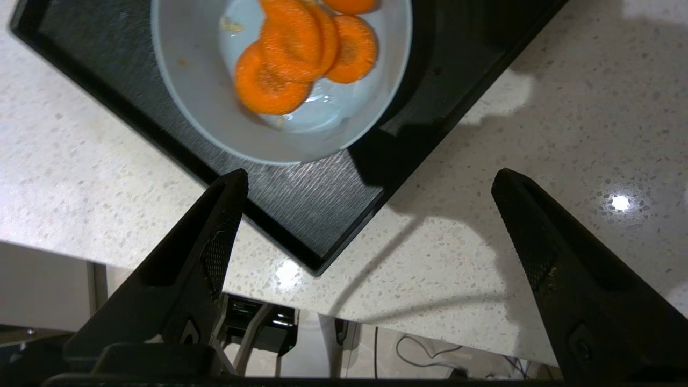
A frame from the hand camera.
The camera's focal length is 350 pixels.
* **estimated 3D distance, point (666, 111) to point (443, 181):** 4.9 inches
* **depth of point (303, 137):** 8.0 inches
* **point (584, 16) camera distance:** 7.3 inches
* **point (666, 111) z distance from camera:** 7.5 inches
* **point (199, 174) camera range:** 8.9 inches
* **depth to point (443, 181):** 8.5 inches
